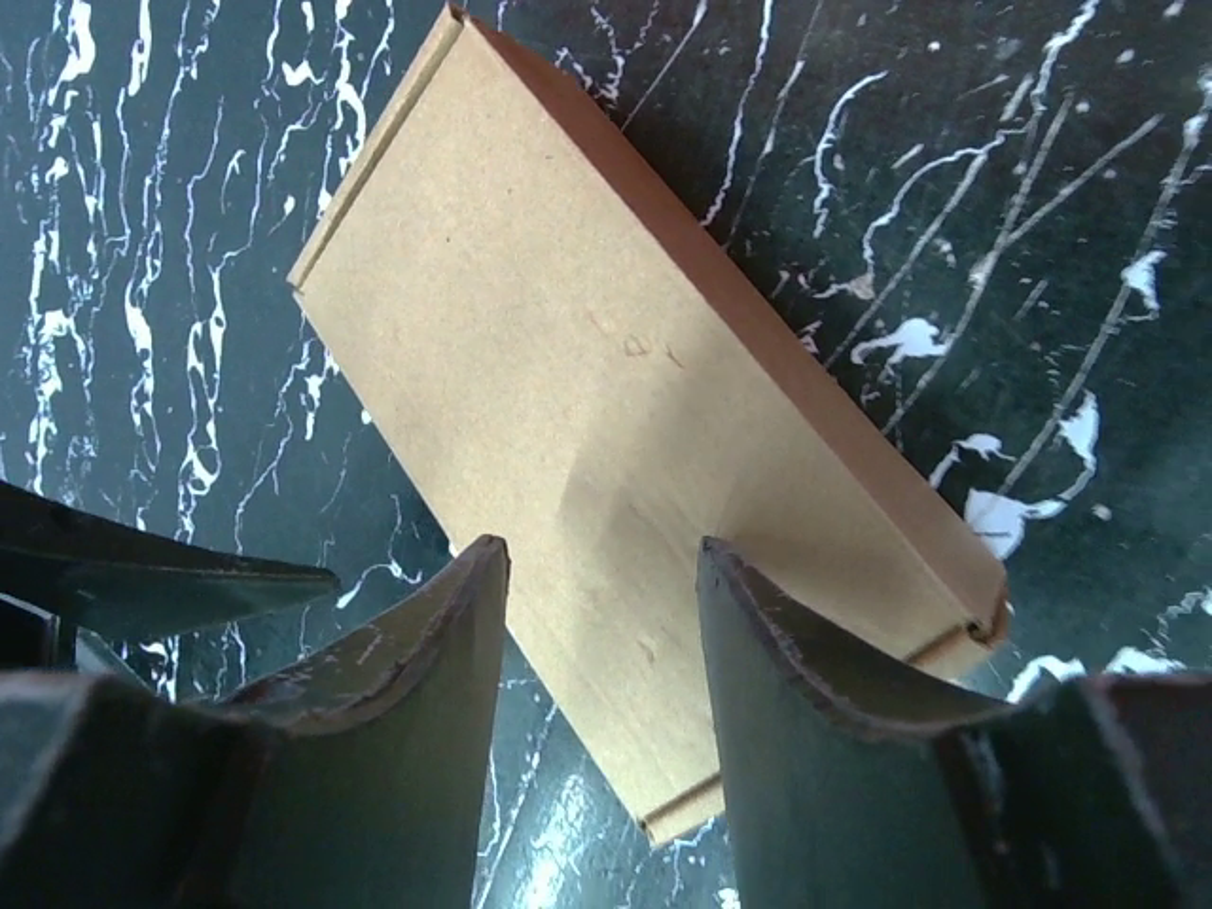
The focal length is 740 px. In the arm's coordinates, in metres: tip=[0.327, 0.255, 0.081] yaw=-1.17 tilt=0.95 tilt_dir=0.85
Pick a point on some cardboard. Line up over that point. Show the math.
Cardboard: at (578, 379)
Spot straight below the gripper: (638, 549)
Gap right in the picture ≈ -0.014 m
Gap up in the picture ≈ 0.037 m
Picture right, in the arm's axes = (cos(yaw), sin(yaw)) = (cos(-1.17), sin(-1.17)) = (0.390, -0.921)
Picture up, in the arm's axes = (-sin(yaw), cos(yaw)) = (0.921, 0.390)
Move = gap right · picture right + gap up · picture up = -0.014 · (0.390, -0.921) + 0.037 · (0.921, 0.390) = (0.029, 0.027) m
Target = tip + move = (0.327, 0.255) + (0.029, 0.027) = (0.356, 0.282) m
Length of the move = √(0.029² + 0.027²) = 0.040 m
Lined up before moving (within 0.02 m)? 0.040 ≥ 0.02, so no
